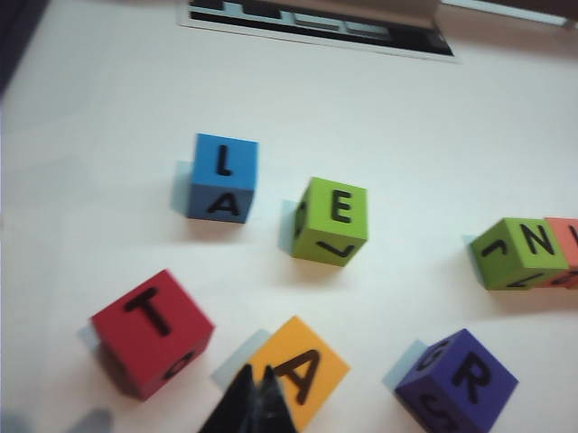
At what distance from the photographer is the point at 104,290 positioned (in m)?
0.296

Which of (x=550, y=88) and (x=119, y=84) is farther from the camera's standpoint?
(x=550, y=88)

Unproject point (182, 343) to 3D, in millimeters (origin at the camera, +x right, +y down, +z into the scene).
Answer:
(-67, 74, 243)

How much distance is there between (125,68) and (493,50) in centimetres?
54.5

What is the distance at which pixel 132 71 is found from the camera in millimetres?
418

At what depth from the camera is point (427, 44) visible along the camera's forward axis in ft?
1.976

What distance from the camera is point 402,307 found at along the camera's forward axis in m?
0.356

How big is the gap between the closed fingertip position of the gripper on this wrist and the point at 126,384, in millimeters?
213

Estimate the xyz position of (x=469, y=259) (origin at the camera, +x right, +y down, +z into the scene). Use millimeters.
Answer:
(170, 41, 405)

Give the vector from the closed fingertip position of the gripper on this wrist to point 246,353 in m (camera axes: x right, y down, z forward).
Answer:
(-0.028, 0.061, 0.204)

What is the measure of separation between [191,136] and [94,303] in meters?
0.178

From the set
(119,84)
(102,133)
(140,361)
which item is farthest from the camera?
(119,84)

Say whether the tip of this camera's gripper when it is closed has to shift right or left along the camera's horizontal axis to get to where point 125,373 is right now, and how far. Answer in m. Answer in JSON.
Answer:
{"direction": "left", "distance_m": 0.104}

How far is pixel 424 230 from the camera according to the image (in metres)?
0.409

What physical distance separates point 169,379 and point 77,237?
13.0cm

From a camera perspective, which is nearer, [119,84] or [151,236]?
[151,236]

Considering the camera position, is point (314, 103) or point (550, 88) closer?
point (314, 103)

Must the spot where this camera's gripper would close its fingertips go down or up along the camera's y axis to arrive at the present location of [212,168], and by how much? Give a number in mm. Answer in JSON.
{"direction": "up", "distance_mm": 76}

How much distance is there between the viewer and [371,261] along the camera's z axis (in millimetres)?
373

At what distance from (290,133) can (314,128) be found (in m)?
0.031

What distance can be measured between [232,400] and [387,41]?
59.0 cm

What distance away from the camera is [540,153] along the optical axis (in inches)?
20.94

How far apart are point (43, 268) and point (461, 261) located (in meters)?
0.358

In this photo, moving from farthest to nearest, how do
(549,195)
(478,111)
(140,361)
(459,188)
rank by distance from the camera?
(478,111)
(549,195)
(459,188)
(140,361)

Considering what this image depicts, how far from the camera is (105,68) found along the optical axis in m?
0.412

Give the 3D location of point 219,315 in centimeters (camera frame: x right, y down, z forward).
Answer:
(-5.8, 7.4, 30.9)

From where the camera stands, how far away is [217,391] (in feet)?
0.920
